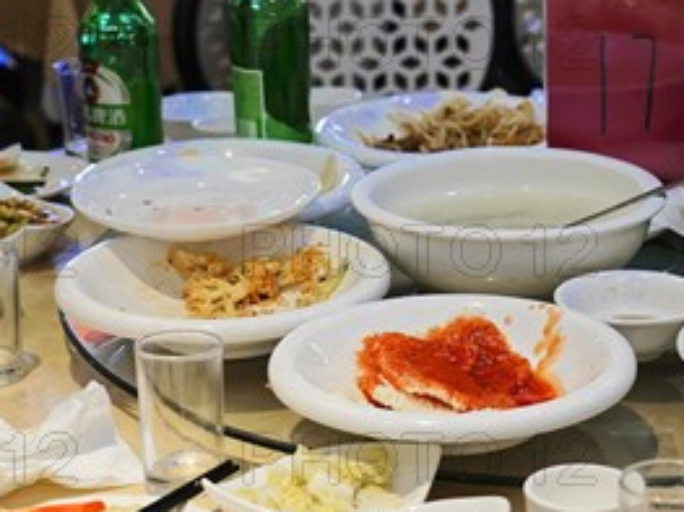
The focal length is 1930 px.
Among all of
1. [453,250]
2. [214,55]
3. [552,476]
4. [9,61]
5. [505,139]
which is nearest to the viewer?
[552,476]

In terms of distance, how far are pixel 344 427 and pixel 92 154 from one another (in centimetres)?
91

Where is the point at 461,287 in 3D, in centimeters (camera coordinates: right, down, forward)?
(13, 3, 207)

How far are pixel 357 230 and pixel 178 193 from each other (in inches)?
9.9

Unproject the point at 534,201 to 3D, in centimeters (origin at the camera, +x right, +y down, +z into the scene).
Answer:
(23, -6, 228)

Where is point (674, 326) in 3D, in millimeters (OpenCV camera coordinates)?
(329, 69, 1892)

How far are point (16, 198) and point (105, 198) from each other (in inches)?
15.0

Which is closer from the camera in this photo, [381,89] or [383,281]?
[383,281]

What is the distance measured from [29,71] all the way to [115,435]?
2606 mm

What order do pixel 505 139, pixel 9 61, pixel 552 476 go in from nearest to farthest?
pixel 552 476, pixel 505 139, pixel 9 61

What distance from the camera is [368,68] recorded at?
3.65 meters

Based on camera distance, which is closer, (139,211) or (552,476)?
(552,476)

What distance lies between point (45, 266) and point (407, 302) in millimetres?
645

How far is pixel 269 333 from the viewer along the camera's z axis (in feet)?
6.28

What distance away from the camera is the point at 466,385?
5.94 feet

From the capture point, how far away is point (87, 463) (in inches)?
71.6

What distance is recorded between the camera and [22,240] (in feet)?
7.81

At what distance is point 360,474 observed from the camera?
5.53 ft

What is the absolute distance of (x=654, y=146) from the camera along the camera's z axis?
2325mm

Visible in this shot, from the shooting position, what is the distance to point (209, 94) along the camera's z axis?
2.90 m

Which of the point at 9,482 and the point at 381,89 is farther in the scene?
the point at 381,89

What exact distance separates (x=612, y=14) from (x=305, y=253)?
0.49 meters

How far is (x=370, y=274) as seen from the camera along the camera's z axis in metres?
2.06
